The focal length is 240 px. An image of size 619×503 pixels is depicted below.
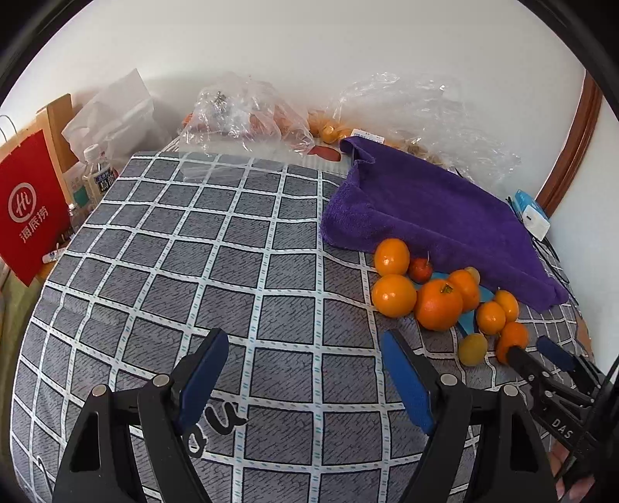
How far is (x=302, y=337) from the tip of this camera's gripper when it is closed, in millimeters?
20

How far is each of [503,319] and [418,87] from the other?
1.255 ft

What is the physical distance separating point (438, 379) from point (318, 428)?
0.078 metres

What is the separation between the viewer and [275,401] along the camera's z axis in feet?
0.393

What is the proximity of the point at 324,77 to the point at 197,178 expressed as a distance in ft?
1.113

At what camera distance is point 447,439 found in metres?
0.043

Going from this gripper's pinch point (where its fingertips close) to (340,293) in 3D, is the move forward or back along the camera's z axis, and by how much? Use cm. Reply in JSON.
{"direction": "forward", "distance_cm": 4.4}

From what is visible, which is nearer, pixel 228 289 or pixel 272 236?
pixel 228 289

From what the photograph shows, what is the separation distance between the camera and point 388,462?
0.101m

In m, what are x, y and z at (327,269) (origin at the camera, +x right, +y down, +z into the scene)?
(0.016, 0.000, 0.183)

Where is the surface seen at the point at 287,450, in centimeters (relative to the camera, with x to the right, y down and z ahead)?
(-1.0, 9.9, 10.2)

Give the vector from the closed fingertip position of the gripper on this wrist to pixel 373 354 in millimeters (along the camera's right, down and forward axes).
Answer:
(45, 23, 18)

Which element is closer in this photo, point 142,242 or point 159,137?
point 142,242

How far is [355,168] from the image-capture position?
238mm

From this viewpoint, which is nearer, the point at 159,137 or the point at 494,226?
the point at 494,226

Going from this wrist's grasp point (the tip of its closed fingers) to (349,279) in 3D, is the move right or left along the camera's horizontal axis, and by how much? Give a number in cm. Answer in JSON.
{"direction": "right", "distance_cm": 3.5}

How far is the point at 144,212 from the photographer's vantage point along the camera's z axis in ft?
0.628

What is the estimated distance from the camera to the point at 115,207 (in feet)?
0.621

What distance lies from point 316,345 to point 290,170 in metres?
0.206

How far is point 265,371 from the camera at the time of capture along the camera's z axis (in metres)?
0.131

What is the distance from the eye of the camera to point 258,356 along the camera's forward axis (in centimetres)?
13.7

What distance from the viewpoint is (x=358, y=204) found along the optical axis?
190 mm

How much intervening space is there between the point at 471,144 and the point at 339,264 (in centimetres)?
42.8

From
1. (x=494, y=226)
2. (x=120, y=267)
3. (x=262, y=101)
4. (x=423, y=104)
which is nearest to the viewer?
(x=120, y=267)

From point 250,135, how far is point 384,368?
300mm

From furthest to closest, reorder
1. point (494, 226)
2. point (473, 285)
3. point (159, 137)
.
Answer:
1. point (159, 137)
2. point (494, 226)
3. point (473, 285)

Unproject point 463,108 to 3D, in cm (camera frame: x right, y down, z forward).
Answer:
(34.1, -34.8, 34.1)
